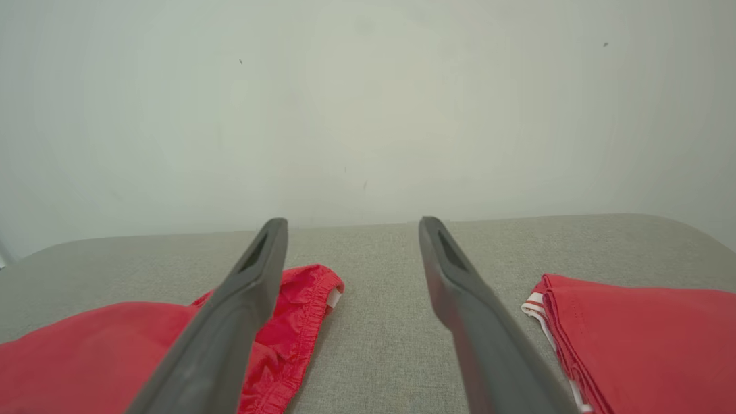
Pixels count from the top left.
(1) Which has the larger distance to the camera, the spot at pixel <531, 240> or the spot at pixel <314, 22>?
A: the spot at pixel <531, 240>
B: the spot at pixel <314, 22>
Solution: B
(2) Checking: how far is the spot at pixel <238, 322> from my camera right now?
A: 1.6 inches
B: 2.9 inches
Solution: B
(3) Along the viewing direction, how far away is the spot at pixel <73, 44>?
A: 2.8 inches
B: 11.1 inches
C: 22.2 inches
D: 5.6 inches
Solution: C
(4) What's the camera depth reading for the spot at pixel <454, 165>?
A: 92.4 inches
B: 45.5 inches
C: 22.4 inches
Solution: C
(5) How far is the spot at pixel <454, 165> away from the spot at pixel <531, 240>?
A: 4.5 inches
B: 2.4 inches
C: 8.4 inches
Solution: C
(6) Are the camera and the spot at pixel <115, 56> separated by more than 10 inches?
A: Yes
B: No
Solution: A
